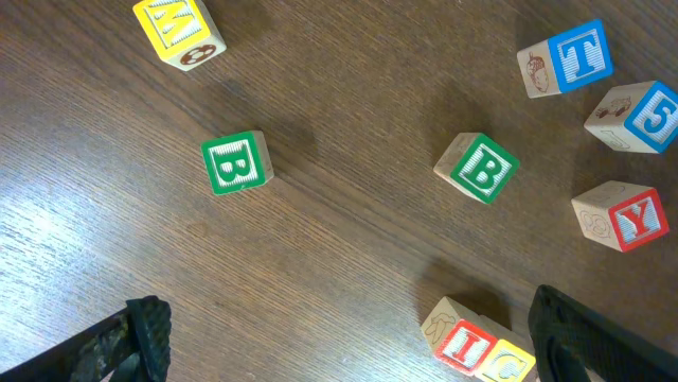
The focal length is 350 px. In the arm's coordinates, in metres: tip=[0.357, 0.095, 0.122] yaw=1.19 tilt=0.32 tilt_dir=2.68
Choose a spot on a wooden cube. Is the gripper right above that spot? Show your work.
Wooden cube: pixel (620, 211)
Where the gripper would land: (332, 215)
Gap right in the picture ≈ 0.169 m
Gap up in the picture ≈ 0.009 m
Picture right, in the arm's axes = (cos(yaw), sin(yaw)) = (cos(1.19), sin(1.19)) = (0.372, 0.928)
Picture up, in the arm's axes = (-sin(yaw), cos(yaw)) = (-0.928, 0.372)
Move = gap right × picture right + gap up × picture up = 0.169 × (0.372, 0.928) + 0.009 × (-0.928, 0.372) = (0.055, 0.160) m
Goal = tip + move = (0.357, 0.095) + (0.055, 0.160) = (0.412, 0.255) m
Distance to move = √(0.055² + 0.160²) = 0.169 m
Lined up (within 0.02 m)? 0.169 ≥ 0.02, so no
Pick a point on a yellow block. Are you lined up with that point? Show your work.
Yellow block: pixel (510, 362)
Where the gripper would land: (332, 215)
Gap right in the picture ≈ 0.111 m
Gap up in the picture ≈ -0.087 m
Picture right, in the arm's axes = (cos(yaw), sin(yaw)) = (cos(1.19), sin(1.19)) = (0.372, 0.928)
Picture up, in the arm's axes = (-sin(yaw), cos(yaw)) = (-0.928, 0.372)
Move = gap right × picture right + gap up × picture up = 0.111 × (0.372, 0.928) + (-0.087) × (-0.928, 0.372) = (0.122, 0.071) m
Goal = tip + move = (0.357, 0.095) + (0.122, 0.071) = (0.479, 0.166) m
Distance to move = √(0.122² + 0.071²) = 0.141 m
Lined up (within 0.02 m)? 0.141 ≥ 0.02, so no
